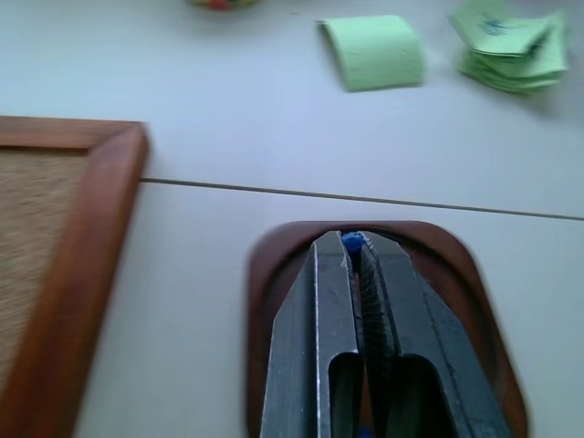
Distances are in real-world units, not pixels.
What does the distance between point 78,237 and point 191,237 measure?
0.151 feet

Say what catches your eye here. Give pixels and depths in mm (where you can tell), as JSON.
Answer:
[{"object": "tray", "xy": [275, 301]}, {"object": "blue pushpin", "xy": [349, 241], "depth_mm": 94}]

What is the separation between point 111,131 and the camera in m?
0.177

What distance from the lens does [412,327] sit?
0.062 m

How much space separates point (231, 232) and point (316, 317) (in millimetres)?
109

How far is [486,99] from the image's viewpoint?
0.809 ft

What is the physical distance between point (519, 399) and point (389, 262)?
109 mm

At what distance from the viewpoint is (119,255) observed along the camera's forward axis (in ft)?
0.511

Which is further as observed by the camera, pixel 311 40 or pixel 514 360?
pixel 311 40

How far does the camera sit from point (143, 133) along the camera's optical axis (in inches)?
7.19

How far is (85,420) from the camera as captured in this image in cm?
12.5

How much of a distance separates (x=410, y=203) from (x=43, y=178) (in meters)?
0.180

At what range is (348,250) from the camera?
0.297 ft

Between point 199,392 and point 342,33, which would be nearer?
point 199,392

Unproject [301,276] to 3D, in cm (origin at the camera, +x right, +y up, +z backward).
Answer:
(0.3, -1.2, -7.8)

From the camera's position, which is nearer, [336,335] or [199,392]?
[336,335]

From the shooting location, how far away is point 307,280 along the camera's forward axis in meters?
0.076

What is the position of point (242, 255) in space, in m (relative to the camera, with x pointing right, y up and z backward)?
(-0.020, -0.016, -0.162)
